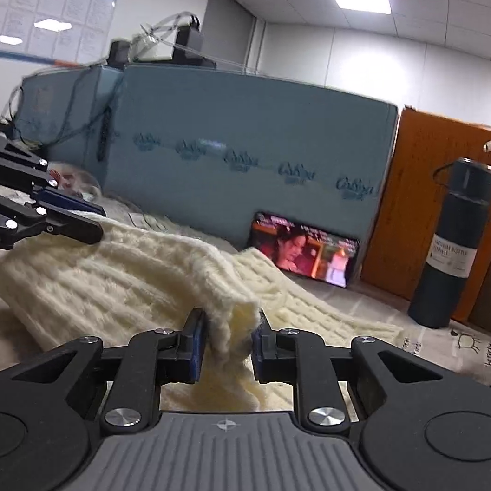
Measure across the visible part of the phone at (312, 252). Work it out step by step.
True size ≈ 16.1 cm
Opposite edges: (249, 234), (353, 264)
Apparent size = √((353 − 249)² + (264 − 234)²) = 108 px
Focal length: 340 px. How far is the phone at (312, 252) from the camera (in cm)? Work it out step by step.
Distance = focal length × true size / apparent size = 340 × 16.1 / 108 = 50.7 cm
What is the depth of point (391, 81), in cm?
329.9
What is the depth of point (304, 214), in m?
0.50
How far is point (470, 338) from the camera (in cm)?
35.0
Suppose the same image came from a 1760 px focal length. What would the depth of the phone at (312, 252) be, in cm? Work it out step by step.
Distance = focal length × true size / apparent size = 1760 × 16.1 / 108 = 262.4 cm
